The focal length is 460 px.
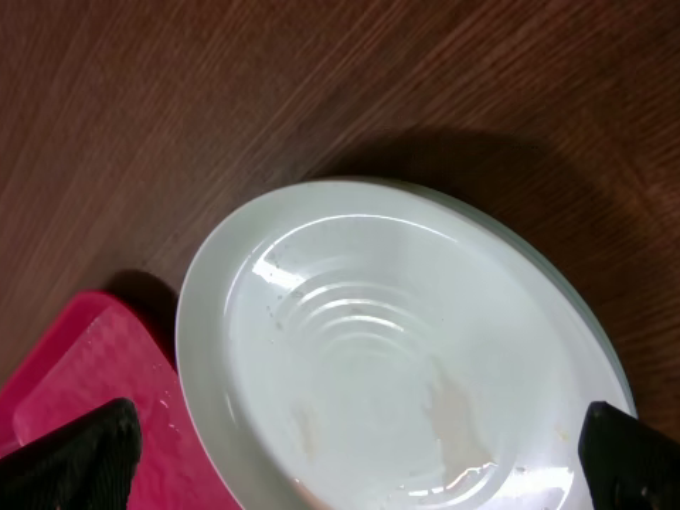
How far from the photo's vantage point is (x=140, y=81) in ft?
0.729

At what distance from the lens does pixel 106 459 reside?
85 mm

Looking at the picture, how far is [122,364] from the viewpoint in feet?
0.965

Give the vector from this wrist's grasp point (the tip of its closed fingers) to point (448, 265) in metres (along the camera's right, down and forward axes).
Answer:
(0.033, -0.031, 0.059)

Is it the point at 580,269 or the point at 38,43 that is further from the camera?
the point at 38,43

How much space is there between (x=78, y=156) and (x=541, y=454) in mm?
273

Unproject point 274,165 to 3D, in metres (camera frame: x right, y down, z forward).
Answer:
(-0.028, -0.038, 0.196)

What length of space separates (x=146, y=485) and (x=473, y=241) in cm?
30.3

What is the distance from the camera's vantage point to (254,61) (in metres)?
0.187

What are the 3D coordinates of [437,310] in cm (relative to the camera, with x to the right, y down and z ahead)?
(3.6, 2.1, 16.9)

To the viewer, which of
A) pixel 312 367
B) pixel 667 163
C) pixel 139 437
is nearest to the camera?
pixel 139 437

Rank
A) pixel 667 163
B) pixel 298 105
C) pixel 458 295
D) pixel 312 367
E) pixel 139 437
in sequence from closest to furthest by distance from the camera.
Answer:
1. pixel 139 437
2. pixel 667 163
3. pixel 458 295
4. pixel 298 105
5. pixel 312 367

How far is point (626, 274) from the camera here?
0.457 feet

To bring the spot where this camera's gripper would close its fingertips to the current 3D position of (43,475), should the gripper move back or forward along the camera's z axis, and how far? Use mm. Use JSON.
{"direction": "back", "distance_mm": 26}

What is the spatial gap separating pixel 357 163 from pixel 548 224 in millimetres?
72

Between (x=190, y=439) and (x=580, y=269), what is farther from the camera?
(x=190, y=439)

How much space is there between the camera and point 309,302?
195 mm

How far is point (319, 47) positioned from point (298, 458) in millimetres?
184

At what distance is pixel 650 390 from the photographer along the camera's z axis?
14.5 cm

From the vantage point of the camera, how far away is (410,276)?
0.168 m

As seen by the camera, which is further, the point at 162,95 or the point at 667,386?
the point at 162,95

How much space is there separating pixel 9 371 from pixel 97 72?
0.288 metres

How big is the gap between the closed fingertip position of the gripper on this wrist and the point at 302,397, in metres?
0.124

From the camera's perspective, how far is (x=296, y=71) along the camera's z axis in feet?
0.585

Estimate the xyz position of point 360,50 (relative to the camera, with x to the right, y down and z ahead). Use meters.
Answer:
(0.007, -0.073, 0.163)

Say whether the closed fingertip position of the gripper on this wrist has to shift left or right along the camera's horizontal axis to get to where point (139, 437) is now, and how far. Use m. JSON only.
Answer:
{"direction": "left", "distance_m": 0.046}

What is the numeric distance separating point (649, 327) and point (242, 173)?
16.6 cm
